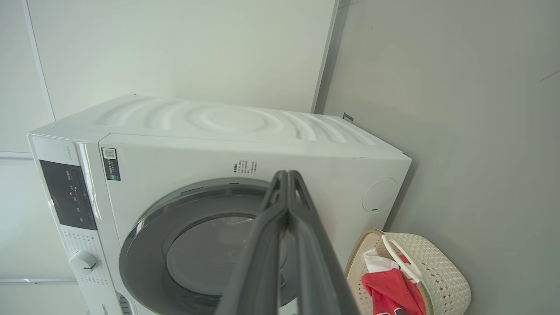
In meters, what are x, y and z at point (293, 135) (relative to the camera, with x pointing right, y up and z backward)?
(0.036, 0.105, -0.557)

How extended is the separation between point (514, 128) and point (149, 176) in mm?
680

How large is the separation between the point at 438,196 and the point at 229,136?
502 mm

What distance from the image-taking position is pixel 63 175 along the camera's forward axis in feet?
1.35

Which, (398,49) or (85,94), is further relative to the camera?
(85,94)

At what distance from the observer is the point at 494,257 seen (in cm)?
36.7

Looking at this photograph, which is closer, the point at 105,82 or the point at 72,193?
the point at 72,193

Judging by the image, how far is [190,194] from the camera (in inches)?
17.01

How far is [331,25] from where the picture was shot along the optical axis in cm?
90.3

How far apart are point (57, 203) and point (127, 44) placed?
699mm

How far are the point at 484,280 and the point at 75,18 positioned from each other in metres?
1.44

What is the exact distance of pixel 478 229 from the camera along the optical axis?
39.8 cm

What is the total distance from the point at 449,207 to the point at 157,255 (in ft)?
2.19

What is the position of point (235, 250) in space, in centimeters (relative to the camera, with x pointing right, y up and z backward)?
(-11.8, -19.8, -56.7)

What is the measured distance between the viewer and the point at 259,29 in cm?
86.8

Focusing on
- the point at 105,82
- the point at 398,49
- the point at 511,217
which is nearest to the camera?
the point at 511,217

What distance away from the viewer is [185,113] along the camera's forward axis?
612 millimetres

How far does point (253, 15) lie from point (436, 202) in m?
0.92

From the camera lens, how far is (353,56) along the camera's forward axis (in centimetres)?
89.8

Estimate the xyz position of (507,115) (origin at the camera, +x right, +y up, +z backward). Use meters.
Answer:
(0.411, 0.110, -0.364)

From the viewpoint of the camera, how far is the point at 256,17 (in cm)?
84.7

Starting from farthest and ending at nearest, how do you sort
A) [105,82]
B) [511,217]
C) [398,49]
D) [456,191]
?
[105,82], [398,49], [456,191], [511,217]

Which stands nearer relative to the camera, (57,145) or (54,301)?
(57,145)
